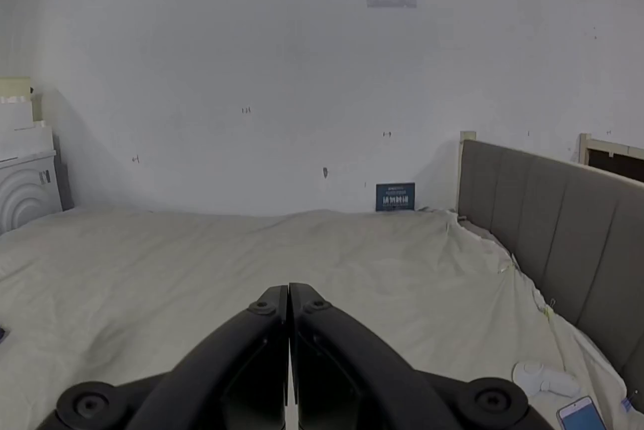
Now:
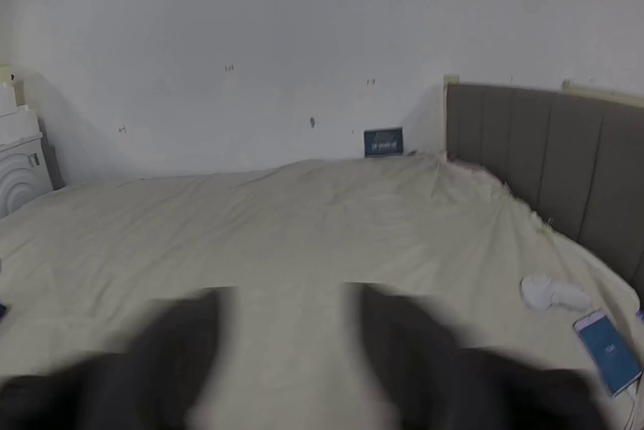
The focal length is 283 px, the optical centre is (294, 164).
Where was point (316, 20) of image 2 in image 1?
[336, 69]
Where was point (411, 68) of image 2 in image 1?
[429, 122]
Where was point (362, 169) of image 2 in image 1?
[372, 225]
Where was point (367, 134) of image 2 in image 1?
[380, 187]
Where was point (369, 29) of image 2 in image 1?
[388, 80]
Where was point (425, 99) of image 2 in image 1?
[441, 154]
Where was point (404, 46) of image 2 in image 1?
[423, 100]
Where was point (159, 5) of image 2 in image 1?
[180, 40]
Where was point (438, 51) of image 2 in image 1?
[456, 105]
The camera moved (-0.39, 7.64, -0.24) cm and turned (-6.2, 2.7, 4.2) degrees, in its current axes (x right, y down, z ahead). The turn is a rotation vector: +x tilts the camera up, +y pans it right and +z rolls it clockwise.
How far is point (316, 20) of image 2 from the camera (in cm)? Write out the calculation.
In image 1: (336, 69)
Lens distortion: too large to triangulate
Estimated depth ≈ 111.0 cm
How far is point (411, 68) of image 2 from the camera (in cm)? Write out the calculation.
In image 1: (429, 122)
Lens distortion: too large to triangulate
Estimated depth ≈ 113.3 cm
